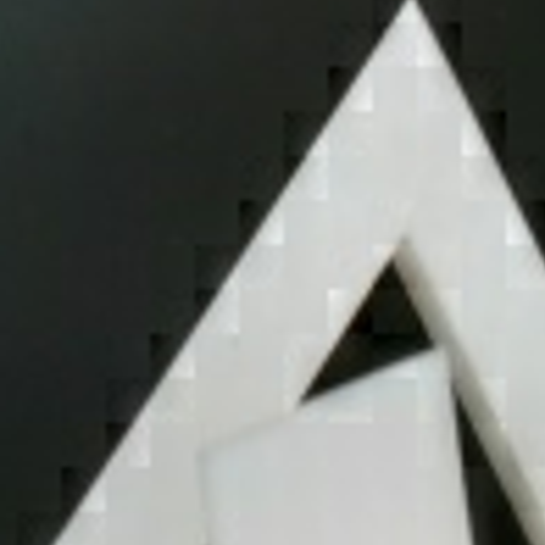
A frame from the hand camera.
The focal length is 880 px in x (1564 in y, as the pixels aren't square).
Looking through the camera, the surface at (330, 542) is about 0.121 m away.
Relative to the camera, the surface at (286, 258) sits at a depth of 0.181 m.
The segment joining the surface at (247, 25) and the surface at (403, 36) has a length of 0.043 m.
